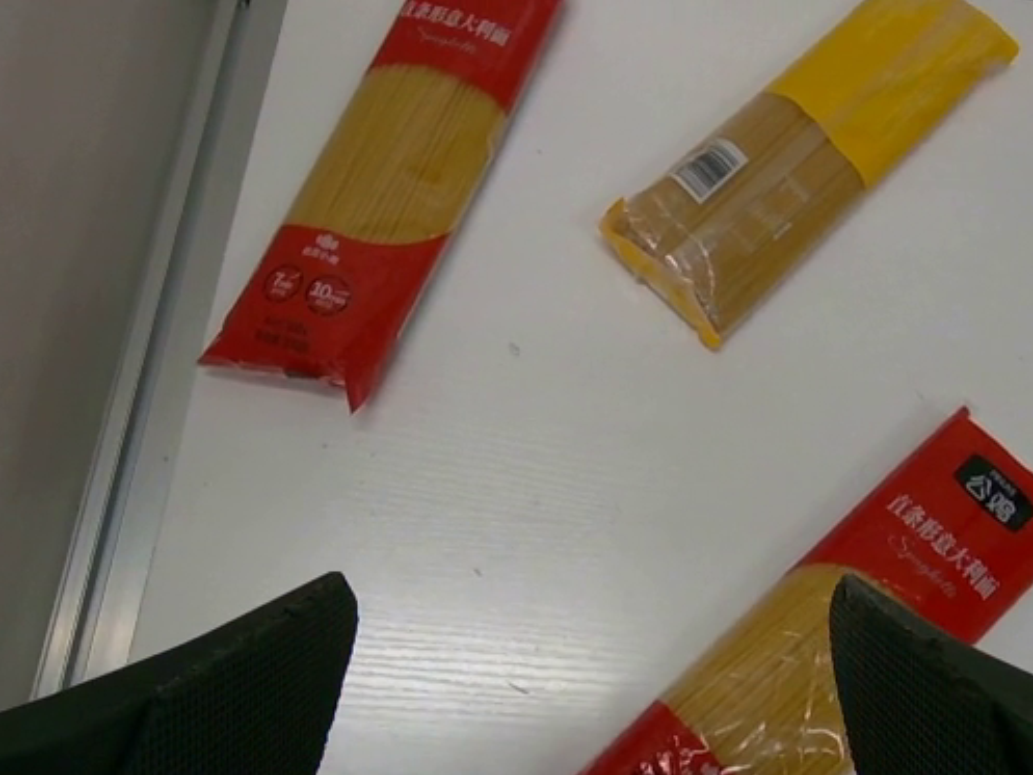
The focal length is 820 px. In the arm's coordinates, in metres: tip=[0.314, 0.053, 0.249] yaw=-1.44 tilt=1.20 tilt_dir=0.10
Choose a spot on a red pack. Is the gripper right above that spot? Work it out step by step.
Red pack: pixel (728, 759)
Where the gripper would land: (560, 692)
Gap right in the image ≈ 0.072 m
Gap up in the image ≈ -0.029 m
Image right, in the arm's axes = (cos(yaw), sin(yaw)) = (cos(-1.44), sin(-1.44)) = (0.130, -0.991)
Image up, in the arm's axes = (-sin(yaw), cos(yaw)) = (0.991, 0.130)
Move = gap right * image right + gap up * image up = 0.072 * (0.130, -0.991) + (-0.029) * (0.991, 0.130) = (-0.019, -0.075) m
Goal = tip + move = (0.314, 0.053) + (-0.019, -0.075) = (0.295, -0.022) m
Length of the move = sqrt((-0.019)^2 + (-0.075)^2) = 0.077 m
Lined up (within 0.02 m)? 0.077 >= 0.02, so no
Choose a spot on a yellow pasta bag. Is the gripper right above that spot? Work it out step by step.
Yellow pasta bag: pixel (724, 227)
Where the gripper would land: (560, 692)
Gap right in the image ≈ 0.076 m
Gap up in the image ≈ 0.229 m
Image right, in the arm's axes = (cos(yaw), sin(yaw)) = (cos(-1.44), sin(-1.44)) = (0.130, -0.991)
Image up, in the arm's axes = (-sin(yaw), cos(yaw)) = (0.991, 0.130)
Move = gap right * image right + gap up * image up = 0.076 * (0.130, -0.991) + 0.229 * (0.991, 0.130) = (0.237, -0.046) m
Goal = tip + move = (0.314, 0.053) + (0.237, -0.046) = (0.551, 0.007) m
Length of the move = sqrt(0.237^2 + (-0.046)^2) = 0.241 m
Lined up (within 0.02 m)? 0.241 >= 0.02, so no
